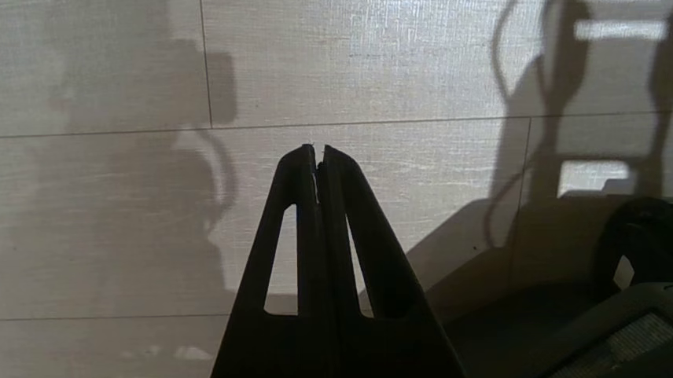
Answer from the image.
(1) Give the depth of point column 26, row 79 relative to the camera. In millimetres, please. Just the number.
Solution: 416
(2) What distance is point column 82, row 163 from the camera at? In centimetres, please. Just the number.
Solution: 44.9
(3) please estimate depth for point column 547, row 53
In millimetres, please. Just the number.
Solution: 457
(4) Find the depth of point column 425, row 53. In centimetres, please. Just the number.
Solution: 44.6
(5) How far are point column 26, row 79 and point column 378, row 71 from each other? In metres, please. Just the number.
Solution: 0.308
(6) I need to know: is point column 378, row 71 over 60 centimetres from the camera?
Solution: no
